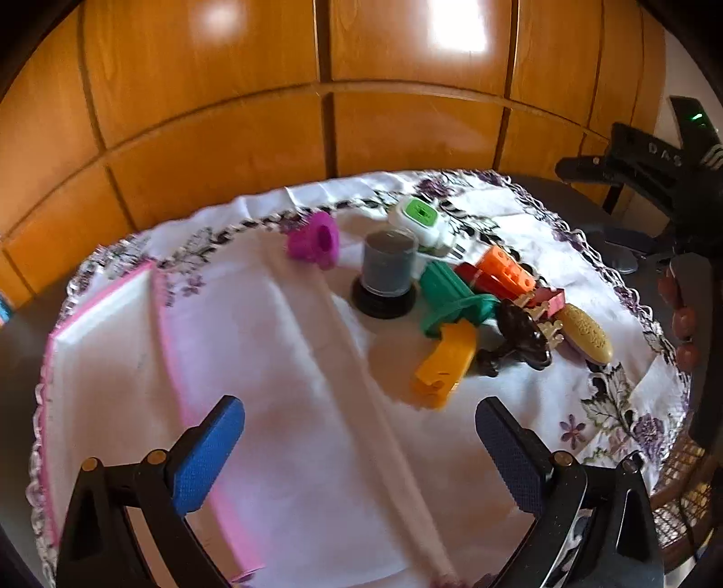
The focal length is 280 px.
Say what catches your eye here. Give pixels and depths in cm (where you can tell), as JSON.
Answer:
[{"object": "white embroidered cloth", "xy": [293, 371], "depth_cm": 20.0}, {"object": "orange block", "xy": [504, 267], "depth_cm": 23.5}, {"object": "dark brown brush", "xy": [519, 339], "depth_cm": 16.9}, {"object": "pink-rimmed white tray", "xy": [104, 325]}, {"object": "yellow oval case", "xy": [587, 332], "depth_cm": 19.0}]

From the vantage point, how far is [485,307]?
21.2cm

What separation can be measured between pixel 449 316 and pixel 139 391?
265mm

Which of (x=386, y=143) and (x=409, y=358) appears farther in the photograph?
(x=386, y=143)

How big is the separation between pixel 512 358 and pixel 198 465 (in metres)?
0.227

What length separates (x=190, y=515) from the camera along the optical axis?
12.2 cm

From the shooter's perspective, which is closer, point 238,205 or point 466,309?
point 466,309

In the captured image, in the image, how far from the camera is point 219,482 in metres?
0.141

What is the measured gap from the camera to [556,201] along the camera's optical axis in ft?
1.385

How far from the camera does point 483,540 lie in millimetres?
118

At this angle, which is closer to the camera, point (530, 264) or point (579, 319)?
point (579, 319)

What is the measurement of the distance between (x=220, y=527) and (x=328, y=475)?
3.26 inches

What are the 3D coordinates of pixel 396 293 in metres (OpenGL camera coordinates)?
(0.031, 0.018, -0.226)

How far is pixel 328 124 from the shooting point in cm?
37.9

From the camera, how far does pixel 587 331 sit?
0.191 meters

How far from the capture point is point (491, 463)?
0.153 meters

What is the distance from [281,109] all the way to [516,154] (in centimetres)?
54.1

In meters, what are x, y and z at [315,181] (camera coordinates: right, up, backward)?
(-0.079, 0.242, -0.454)
